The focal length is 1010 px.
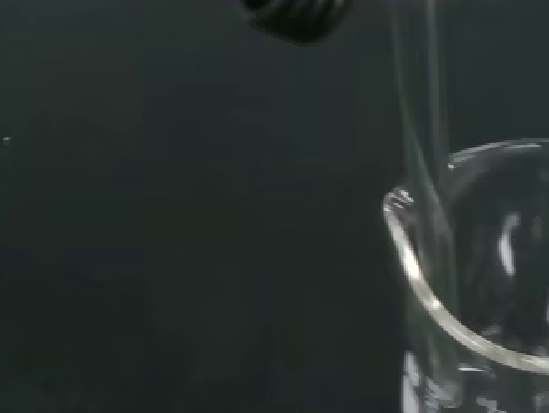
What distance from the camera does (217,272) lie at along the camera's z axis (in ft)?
1.198

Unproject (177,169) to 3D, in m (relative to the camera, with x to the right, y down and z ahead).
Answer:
(-0.038, -0.015, 0.398)

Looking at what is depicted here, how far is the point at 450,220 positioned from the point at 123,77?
20.3 cm

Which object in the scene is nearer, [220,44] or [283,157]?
[283,157]

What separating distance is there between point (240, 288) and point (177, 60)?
0.405 ft

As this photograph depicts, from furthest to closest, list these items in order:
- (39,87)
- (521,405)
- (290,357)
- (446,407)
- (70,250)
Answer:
(39,87)
(70,250)
(290,357)
(446,407)
(521,405)

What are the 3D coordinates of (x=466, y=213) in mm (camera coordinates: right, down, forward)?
(52, 2, 274)

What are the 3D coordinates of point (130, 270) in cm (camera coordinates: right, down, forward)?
(-5.2, 2.3, 36.9)

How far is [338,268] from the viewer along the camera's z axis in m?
0.362

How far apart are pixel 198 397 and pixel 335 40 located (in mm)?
176

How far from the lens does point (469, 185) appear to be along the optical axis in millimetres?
269

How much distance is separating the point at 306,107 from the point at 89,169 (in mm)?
91

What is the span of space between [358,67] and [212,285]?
121 millimetres

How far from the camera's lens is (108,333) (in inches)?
13.87

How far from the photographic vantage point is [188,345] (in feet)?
1.137

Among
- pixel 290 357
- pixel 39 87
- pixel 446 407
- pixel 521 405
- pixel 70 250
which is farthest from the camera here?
pixel 39 87

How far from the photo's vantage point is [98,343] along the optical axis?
350mm

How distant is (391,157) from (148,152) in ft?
0.315

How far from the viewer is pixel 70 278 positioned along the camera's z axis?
0.368 meters

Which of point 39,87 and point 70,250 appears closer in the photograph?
point 70,250

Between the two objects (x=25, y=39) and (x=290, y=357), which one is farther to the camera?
(x=25, y=39)

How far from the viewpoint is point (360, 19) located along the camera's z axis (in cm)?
44.4

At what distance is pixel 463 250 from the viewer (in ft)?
0.927
